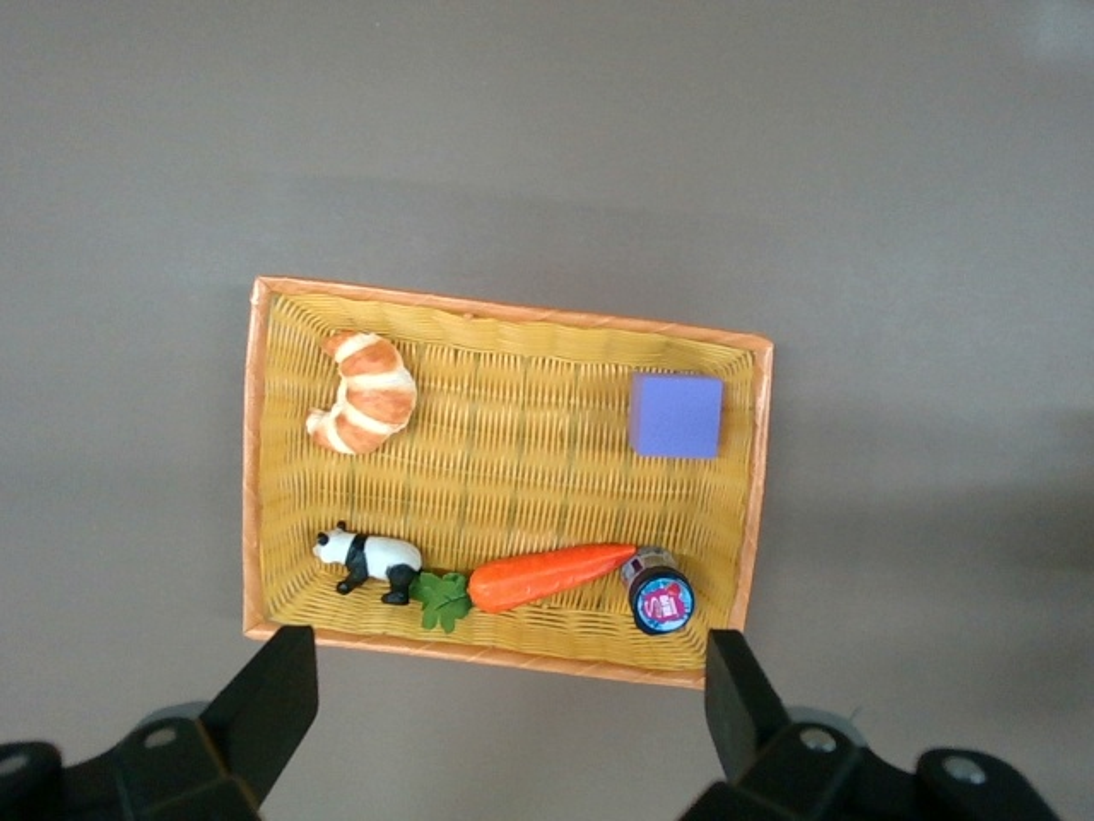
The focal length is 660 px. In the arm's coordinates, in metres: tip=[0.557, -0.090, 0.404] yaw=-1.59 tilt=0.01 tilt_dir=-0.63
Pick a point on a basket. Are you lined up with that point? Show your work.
Basket: at (515, 460)
Spot straight below the gripper: (537, 454)
Gap right in the image ≈ -0.019 m
Gap up in the image ≈ -0.005 m
Image right, in the arm's axes = (cos(yaw), sin(yaw)) = (cos(-1.59), sin(-1.59)) = (-0.019, -1.000)
Image up, in the arm's axes = (-sin(yaw), cos(yaw)) = (1.000, -0.019)
Move = gap right · image right + gap up · image up = -0.019 · (-0.019, -1.000) + (-0.005) · (1.000, -0.019) = (-0.005, 0.019) m
New position = tip + move = (0.557, -0.090) + (-0.005, 0.019) = (0.552, -0.071) m
Length of the move = √((-0.005)² + 0.019²) = 0.01965 m
Lined up (within 0.02 m)? 0.01965 < 0.02, so yes
